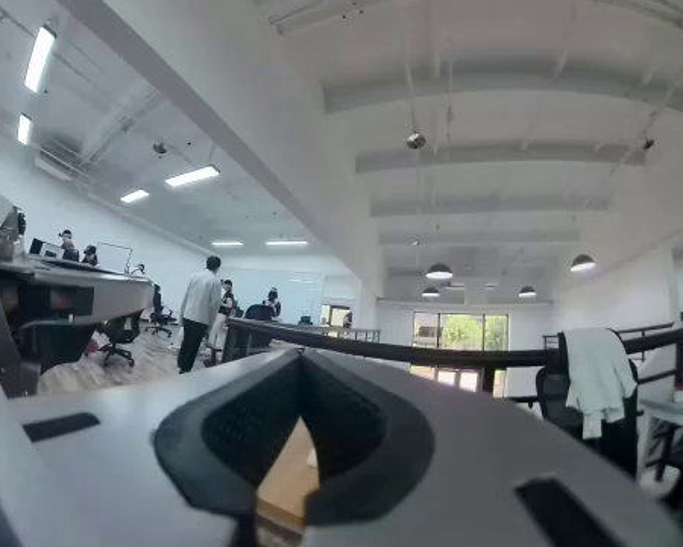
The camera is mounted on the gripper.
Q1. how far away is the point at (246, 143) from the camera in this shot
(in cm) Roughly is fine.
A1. 134

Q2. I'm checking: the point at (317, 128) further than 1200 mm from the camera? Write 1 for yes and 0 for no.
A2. 1

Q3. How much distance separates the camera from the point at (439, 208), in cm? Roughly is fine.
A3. 451

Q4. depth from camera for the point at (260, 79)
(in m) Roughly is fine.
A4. 1.35

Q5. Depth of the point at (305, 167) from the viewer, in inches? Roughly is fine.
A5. 86

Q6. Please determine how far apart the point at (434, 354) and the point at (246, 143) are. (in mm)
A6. 1722

